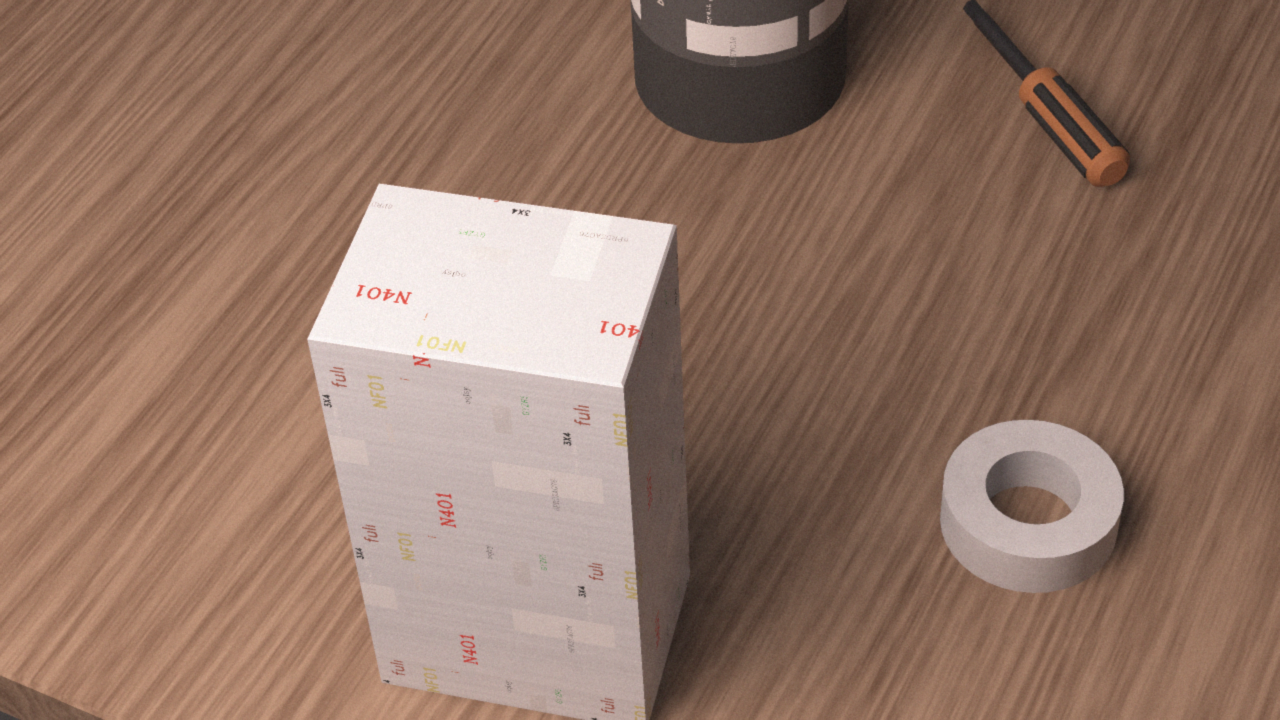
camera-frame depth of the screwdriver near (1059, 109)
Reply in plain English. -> The distance from the camera to the screwdriver near (1059, 109) is 0.891 meters.
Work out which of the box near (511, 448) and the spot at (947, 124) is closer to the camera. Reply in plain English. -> Comparing the box near (511, 448) with the spot at (947, 124), the nearer to the camera is the box near (511, 448).
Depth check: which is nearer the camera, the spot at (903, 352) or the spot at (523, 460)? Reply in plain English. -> In the comparison between the spot at (903, 352) and the spot at (523, 460), the closer to the camera is the spot at (523, 460).
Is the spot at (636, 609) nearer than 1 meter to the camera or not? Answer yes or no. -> Yes.
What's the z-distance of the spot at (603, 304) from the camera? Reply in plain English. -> The image puts the spot at (603, 304) at a depth of 0.623 meters.
